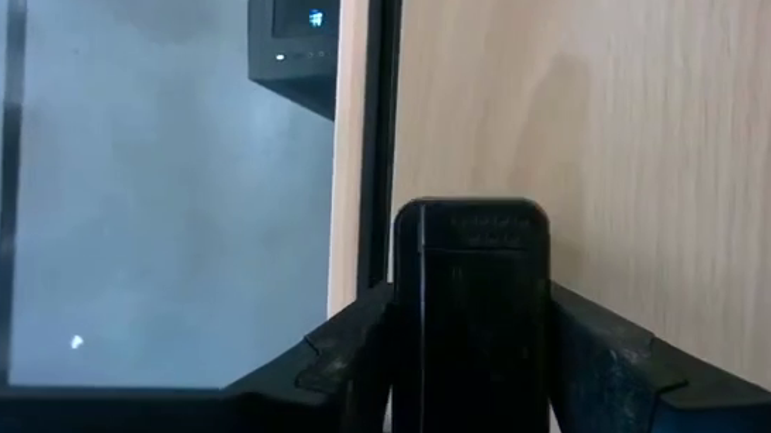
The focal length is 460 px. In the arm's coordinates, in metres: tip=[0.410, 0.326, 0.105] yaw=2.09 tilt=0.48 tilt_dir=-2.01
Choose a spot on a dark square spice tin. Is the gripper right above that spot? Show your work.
Dark square spice tin: at (470, 333)
Going straight down, the gripper lands at: (467, 300)
Offset right in the image ≈ 0.007 m
Offset up in the image ≈ -0.003 m
Image right, in the arm's axes = (cos(yaw), sin(yaw)) = (cos(2.09), sin(2.09)) = (-0.496, 0.868)
Image up, in the arm's axes = (-sin(yaw), cos(yaw)) = (-0.868, -0.496)
Move = offset right · image right + offset up · image up = 0.007 · (-0.496, 0.868) + (-0.003) · (-0.868, -0.496) = (-0.001, 0.008) m
Target = tip + move = (0.410, 0.326) + (-0.001, 0.008) = (0.409, 0.334) m
Distance to move = √((-0.001)² + 0.008²) = 0.008 m
Lined up (within 0.02 m)? 0.008 < 0.02, so yes
